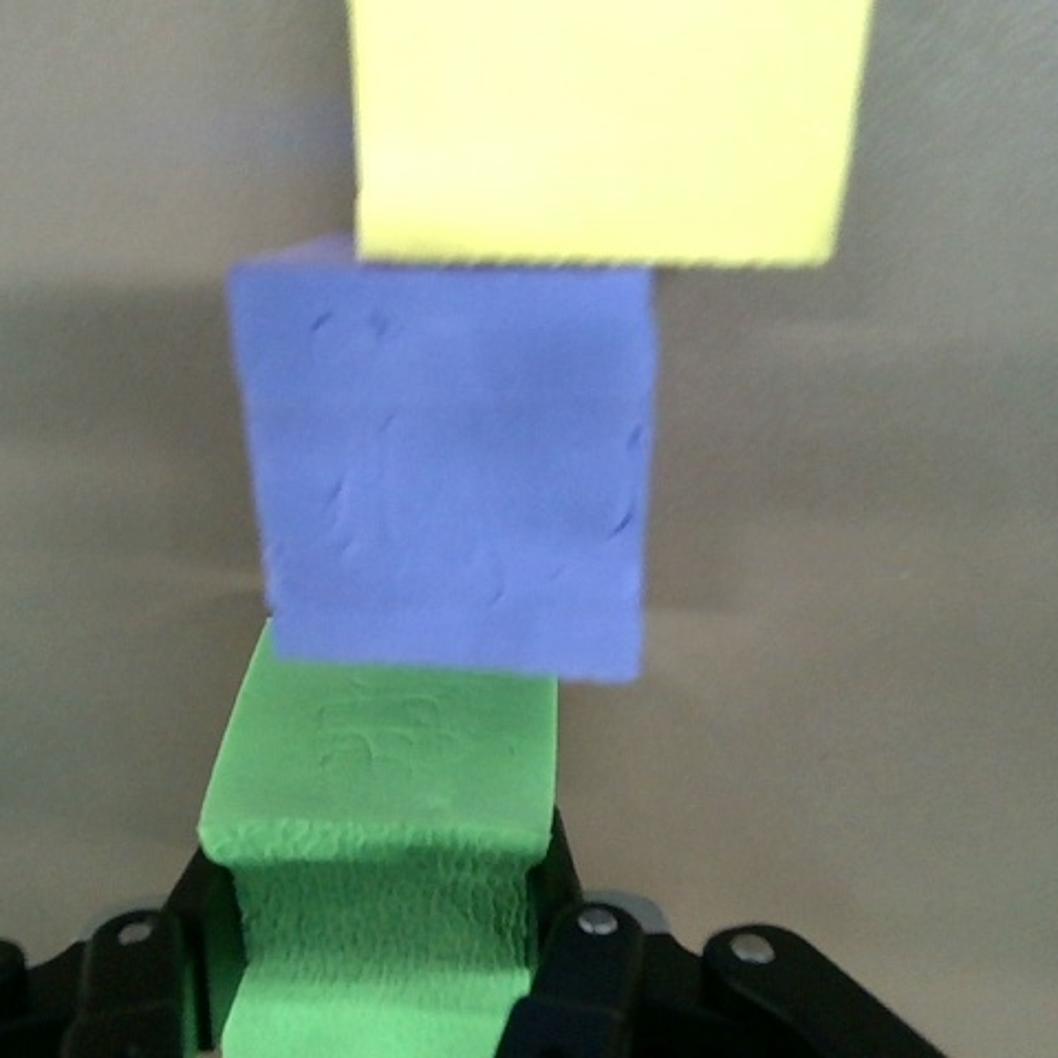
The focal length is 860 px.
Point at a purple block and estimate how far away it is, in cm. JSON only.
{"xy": [448, 419], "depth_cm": 11.7}
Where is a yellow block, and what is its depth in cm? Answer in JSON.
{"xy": [536, 131], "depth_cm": 10.4}
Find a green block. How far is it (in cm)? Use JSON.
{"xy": [380, 810], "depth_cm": 12.8}
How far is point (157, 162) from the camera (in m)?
0.17
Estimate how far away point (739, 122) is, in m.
0.10
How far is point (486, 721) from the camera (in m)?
0.14
